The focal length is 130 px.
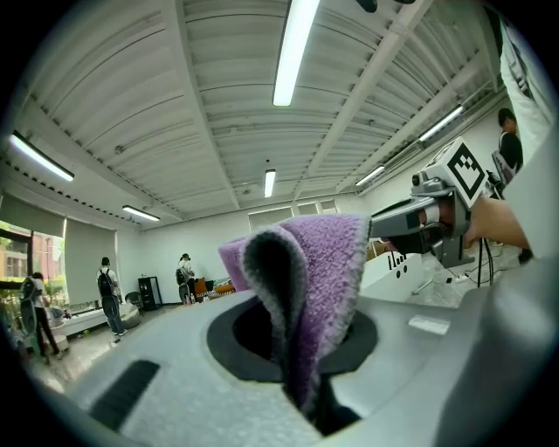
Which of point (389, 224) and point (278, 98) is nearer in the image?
point (389, 224)

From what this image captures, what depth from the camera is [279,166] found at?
2791 millimetres

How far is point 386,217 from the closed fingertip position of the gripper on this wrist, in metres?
0.137

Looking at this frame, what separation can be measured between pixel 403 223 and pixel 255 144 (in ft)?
7.626

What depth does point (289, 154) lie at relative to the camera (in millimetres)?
2470

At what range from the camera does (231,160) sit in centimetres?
219.0

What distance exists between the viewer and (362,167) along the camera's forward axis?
3.458m

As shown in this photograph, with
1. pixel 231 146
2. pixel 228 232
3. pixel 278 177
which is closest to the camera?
pixel 231 146

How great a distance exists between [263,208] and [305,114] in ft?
10.905

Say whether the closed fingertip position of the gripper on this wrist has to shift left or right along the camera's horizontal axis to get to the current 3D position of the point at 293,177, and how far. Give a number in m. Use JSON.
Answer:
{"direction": "right", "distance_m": 0.261}

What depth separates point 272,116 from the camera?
1.540 meters

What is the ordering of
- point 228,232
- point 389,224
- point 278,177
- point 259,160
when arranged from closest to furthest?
point 389,224 → point 259,160 → point 278,177 → point 228,232

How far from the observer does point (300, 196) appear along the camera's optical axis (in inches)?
183.27

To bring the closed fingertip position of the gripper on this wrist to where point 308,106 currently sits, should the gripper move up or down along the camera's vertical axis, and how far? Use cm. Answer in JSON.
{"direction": "up", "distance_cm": 160.7}

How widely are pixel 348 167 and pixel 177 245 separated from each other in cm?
576.7

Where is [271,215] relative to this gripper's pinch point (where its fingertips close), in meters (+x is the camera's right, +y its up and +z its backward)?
(-0.447, 0.213, -4.473)

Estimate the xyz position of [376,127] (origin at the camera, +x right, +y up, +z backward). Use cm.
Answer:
(181.4, 181.4, -195.3)

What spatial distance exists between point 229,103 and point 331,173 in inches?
125.45

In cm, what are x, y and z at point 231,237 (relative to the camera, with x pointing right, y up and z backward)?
(-167.4, -58.7, -409.2)

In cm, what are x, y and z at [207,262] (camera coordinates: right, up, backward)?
(-239.2, -133.8, -371.7)

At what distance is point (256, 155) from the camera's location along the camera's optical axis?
89.34 inches

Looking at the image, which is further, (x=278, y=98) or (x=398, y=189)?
(x=398, y=189)

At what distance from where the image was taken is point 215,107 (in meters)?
1.182

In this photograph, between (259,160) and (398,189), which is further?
(398,189)

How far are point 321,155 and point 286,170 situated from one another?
0.907 metres

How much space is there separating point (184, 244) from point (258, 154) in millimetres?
3642

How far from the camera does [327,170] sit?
135.54 inches
